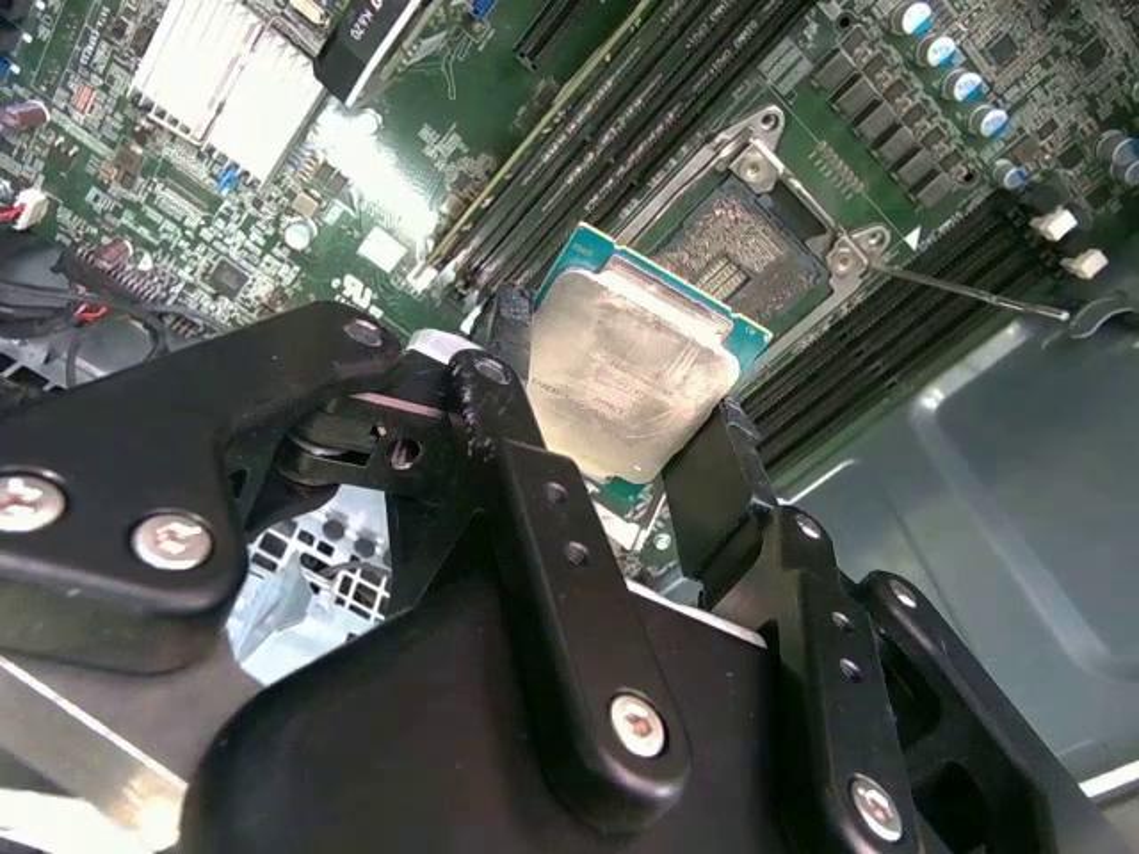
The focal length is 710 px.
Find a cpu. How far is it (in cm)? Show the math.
Pixel: (627, 378)
Endpoints: (532, 316), (705, 418)
Apparent span = √((705 − 532)² + (418 − 316)²) = 201 px
Actual span ≈ 4.2 cm
Depth = focal length × actual span / apparent span = 710 × 4.2 / 201 = 14.8 cm
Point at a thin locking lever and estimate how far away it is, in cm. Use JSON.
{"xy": [970, 290], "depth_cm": 23.7}
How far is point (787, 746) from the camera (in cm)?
7.5
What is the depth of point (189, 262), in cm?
24.6
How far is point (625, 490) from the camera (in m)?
0.161
